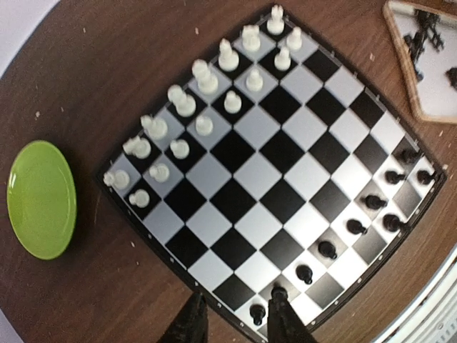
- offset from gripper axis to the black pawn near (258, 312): right by 2 cm, down by 12 cm
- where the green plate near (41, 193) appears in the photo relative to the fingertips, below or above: above
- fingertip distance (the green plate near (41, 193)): 30 cm
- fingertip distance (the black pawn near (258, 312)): 14 cm
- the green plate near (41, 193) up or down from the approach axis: down
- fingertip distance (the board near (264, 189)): 13 cm
